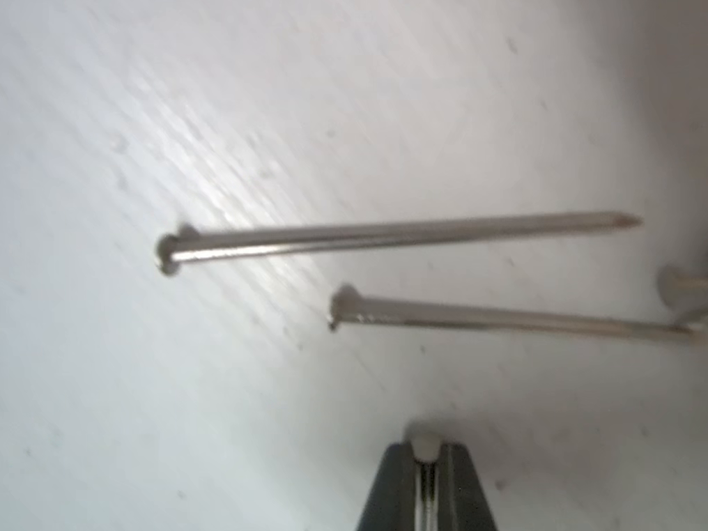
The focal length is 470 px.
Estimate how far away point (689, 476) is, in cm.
9.9
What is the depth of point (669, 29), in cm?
8.0
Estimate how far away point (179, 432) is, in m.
0.10
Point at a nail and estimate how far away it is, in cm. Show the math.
Location: (182, 247)
Edges: (155, 253), (551, 213)
Size in the image = sqrt((551 - 155)^2 + (253 - 213)^2) = 398 px
True size ≈ 7.3 cm
Depth = focal length * true size / size in the image = 470 * 7.3 / 398 = 8.6 cm
